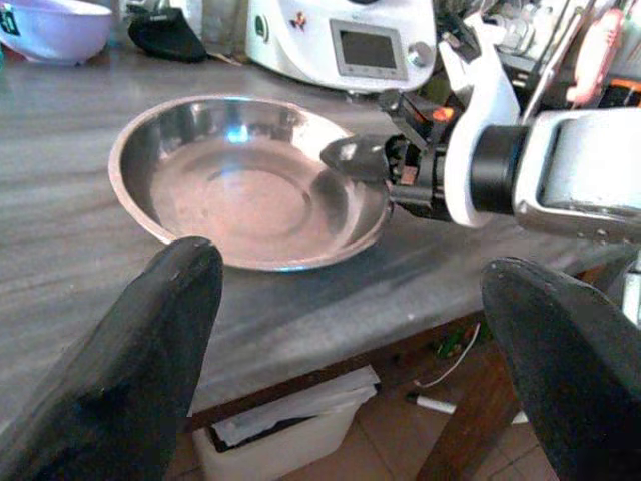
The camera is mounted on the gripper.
Query: The steel bowl at (240, 179): less than 44 cm from camera? (yes/no)
Result: Yes.
Query: How far away from the viewer does point (192, 47) sit, in centimeters?
Result: Point (192, 47) has a depth from the camera of 59.8 cm.
Query: depth from camera for point (534, 336)
(Unit: centimeters)
Result: Point (534, 336) appears at a camera distance of 7.9 cm.
Query: Which is further into the scene, point (567, 409) or point (457, 195)?
Result: Ranking point (567, 409) and point (457, 195) by depth, the farther comes out as point (457, 195).
Query: If you measured from the camera, would point (210, 39) or point (184, 149) be closer?
Result: The nearer to the camera, of point (210, 39) and point (184, 149), is point (184, 149).
Query: Say the depth of point (220, 71). (Unit: centimeters)
Result: The estimated depth of point (220, 71) from the camera is 56.3 cm.
